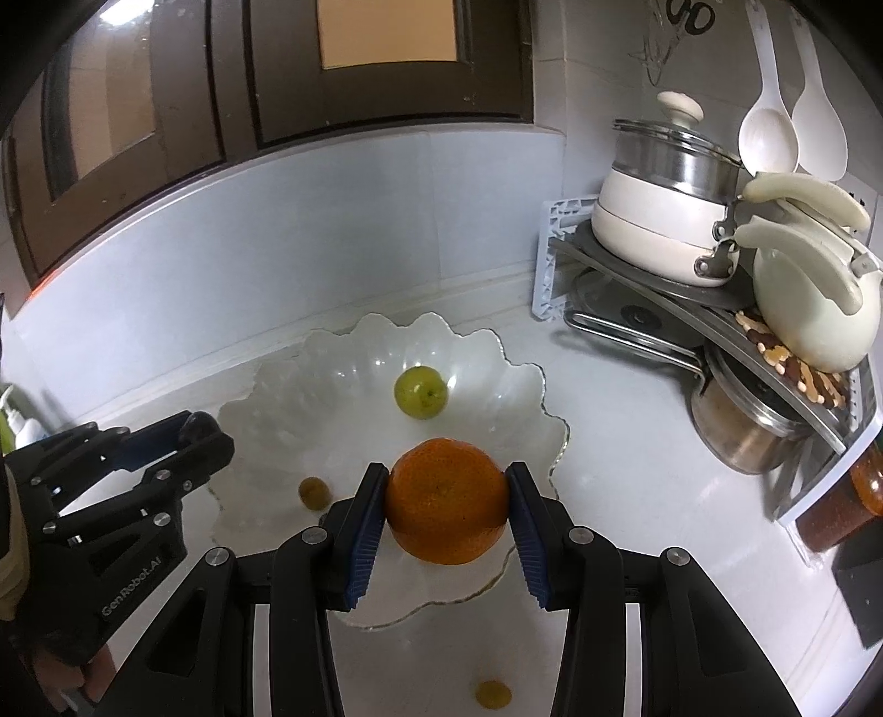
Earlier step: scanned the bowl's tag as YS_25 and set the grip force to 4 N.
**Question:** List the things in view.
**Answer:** Grippers, orange fruit, green fruit, small round fruits, white bowl, pots, kettle, rack, white spoons, scissors, cabinets

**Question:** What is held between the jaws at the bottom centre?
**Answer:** It is an orange citrus fruit.

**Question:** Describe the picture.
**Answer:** A black gripper holds an orange fruit over a white scalloped bowl on a white kitchen counter, with a second gripper at the left and pots and a kettle on a rack at the right.

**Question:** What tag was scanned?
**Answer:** YS_25

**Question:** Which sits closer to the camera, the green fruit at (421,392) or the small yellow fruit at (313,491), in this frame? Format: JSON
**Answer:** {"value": "small yellow fruit"}

